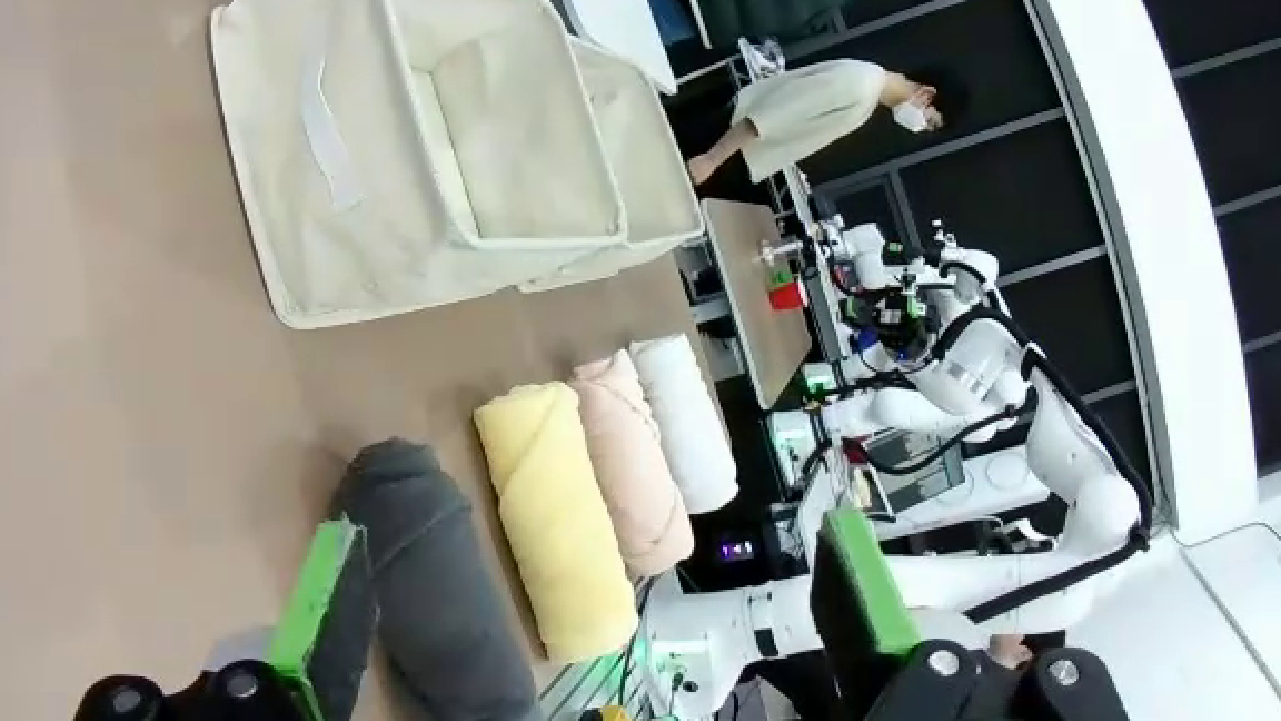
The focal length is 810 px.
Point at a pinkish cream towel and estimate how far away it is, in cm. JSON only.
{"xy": [650, 521], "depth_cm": 73.5}
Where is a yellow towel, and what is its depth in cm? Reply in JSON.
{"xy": [530, 428], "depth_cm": 58.9}
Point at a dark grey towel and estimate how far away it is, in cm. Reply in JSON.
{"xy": [452, 646], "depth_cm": 41.9}
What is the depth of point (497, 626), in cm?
43.9
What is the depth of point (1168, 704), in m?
2.321
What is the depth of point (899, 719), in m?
0.082
